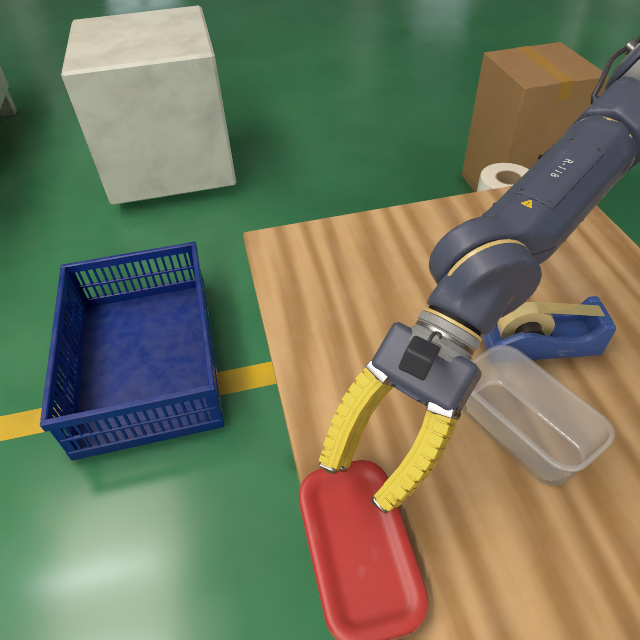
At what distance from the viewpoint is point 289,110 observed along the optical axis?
8.961 feet

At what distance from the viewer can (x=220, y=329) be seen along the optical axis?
68.23 inches

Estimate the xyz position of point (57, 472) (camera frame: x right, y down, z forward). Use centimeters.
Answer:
(-68.4, 39.7, 141.0)

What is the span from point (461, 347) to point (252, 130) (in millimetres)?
2351

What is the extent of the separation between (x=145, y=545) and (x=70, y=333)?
2.217 ft

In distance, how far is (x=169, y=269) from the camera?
1.786m

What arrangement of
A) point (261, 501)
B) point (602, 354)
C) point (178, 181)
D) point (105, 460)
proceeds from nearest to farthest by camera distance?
point (602, 354)
point (261, 501)
point (105, 460)
point (178, 181)

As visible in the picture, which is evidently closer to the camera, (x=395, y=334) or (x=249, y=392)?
(x=395, y=334)

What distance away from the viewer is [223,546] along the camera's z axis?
126.7 cm

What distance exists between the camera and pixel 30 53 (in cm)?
335.8

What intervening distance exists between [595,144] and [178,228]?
1.762 meters

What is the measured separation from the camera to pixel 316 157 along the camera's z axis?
241.9 centimetres

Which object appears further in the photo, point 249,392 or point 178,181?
point 178,181

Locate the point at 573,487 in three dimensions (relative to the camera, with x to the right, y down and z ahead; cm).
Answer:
(27.4, 18.1, 58.5)

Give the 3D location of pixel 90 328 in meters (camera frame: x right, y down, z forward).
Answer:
(-0.741, 0.027, 1.747)

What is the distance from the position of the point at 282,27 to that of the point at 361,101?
116.9 centimetres

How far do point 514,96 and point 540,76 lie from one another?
0.101 m

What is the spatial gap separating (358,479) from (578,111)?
1.737 meters

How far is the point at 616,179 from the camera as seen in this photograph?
0.583m

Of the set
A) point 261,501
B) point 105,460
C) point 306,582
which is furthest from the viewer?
point 105,460

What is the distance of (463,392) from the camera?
486mm

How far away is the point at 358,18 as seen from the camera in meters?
3.578

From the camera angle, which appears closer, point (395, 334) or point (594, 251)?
point (395, 334)
